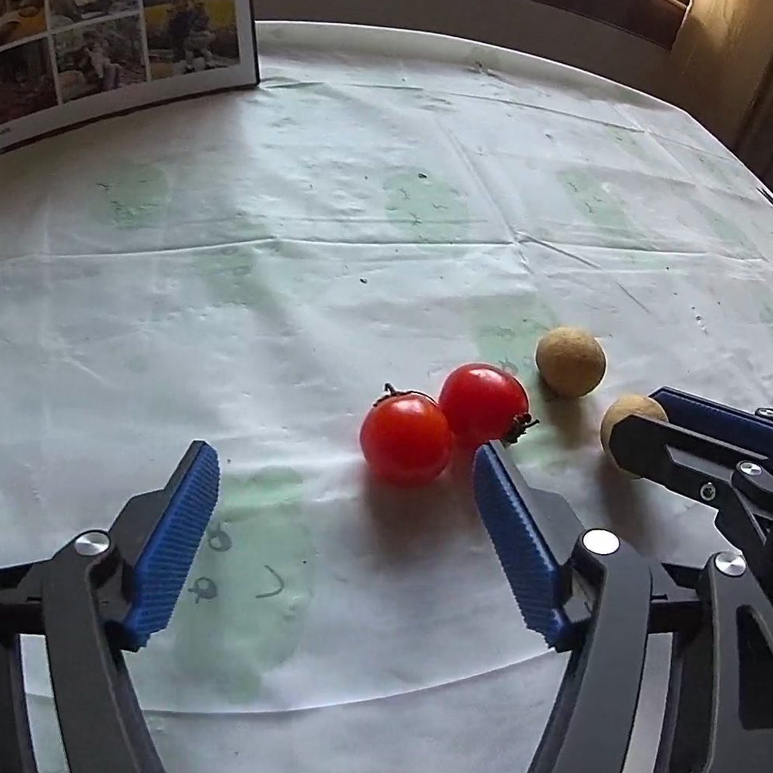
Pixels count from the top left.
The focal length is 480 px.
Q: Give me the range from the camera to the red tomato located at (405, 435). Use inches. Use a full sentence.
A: Seen from the camera, the red tomato located at (405, 435) lies at a depth of 5.0 in.
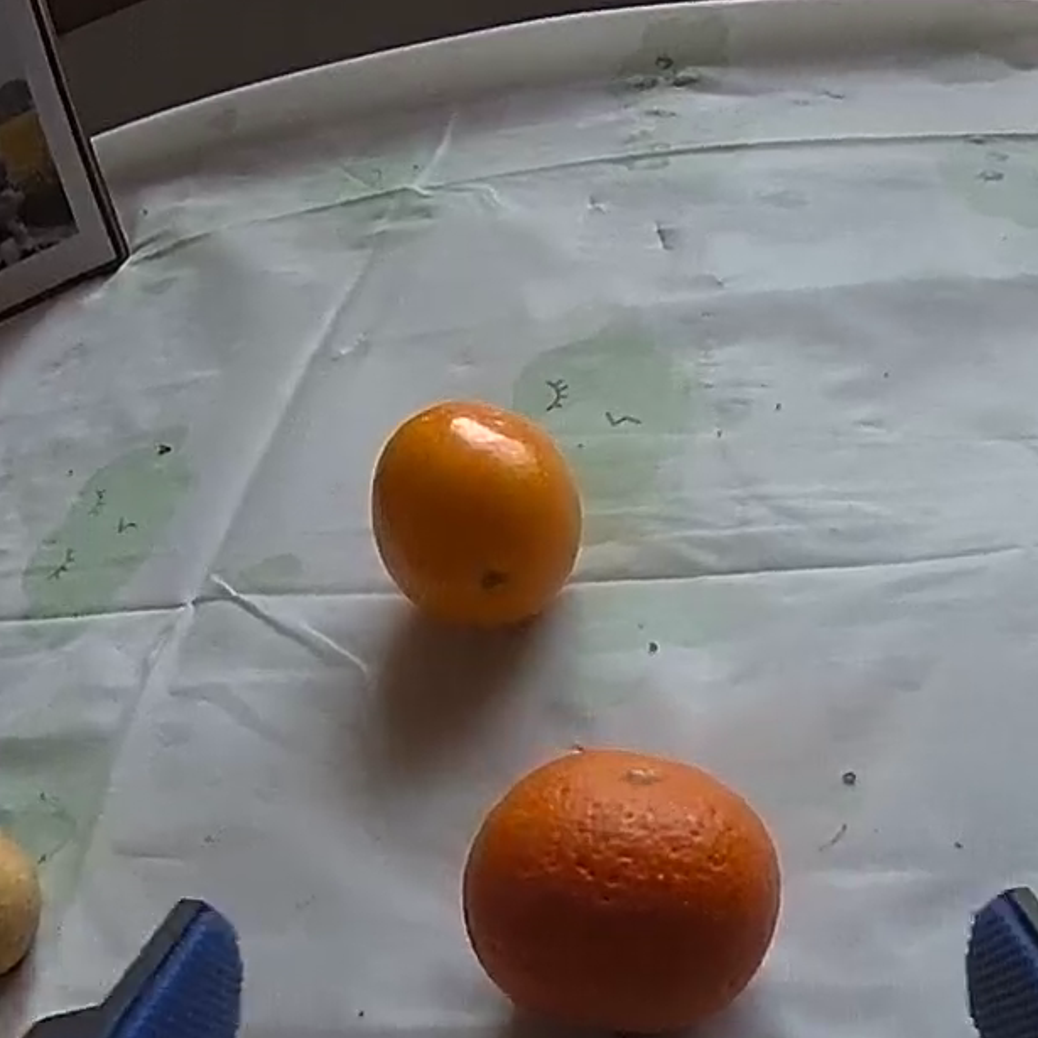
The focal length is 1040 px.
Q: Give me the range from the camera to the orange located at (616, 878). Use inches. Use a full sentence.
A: Seen from the camera, the orange located at (616, 878) lies at a depth of 4.5 in.
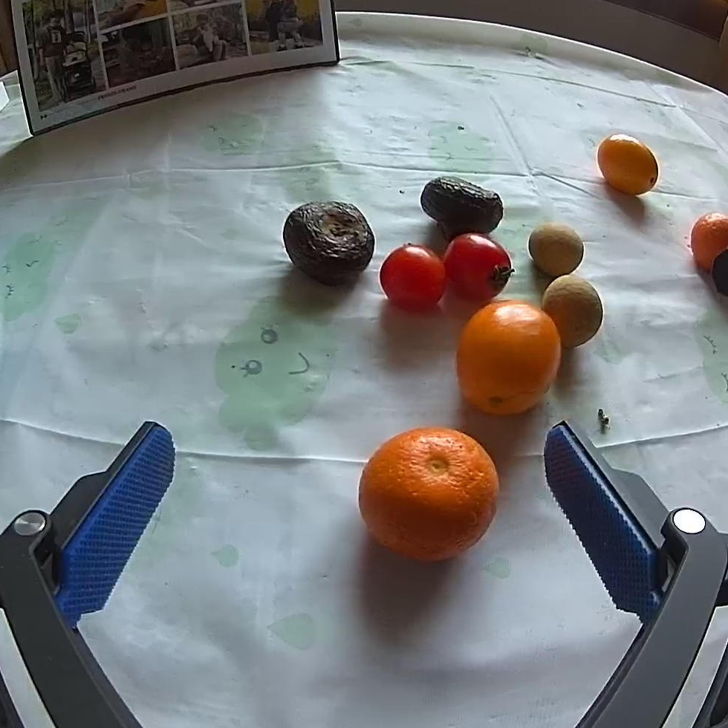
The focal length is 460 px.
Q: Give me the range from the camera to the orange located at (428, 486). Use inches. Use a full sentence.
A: Seen from the camera, the orange located at (428, 486) lies at a depth of 4.3 in.
